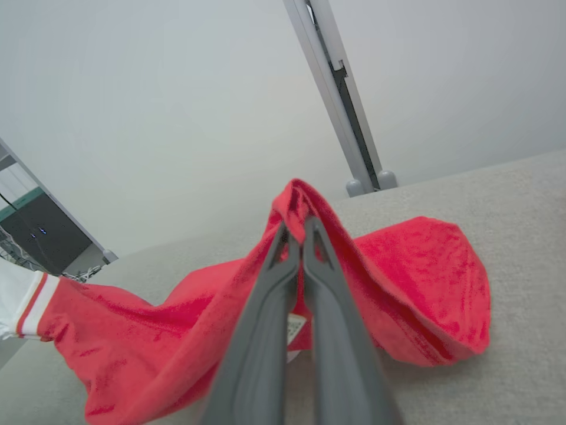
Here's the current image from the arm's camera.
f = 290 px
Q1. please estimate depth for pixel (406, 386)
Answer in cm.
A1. 17.4

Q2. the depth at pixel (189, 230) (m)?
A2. 0.954

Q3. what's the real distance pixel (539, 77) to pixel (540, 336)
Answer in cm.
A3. 53.9

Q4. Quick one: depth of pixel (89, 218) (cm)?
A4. 106.1

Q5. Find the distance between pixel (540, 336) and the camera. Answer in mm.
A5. 159

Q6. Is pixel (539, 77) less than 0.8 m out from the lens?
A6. yes

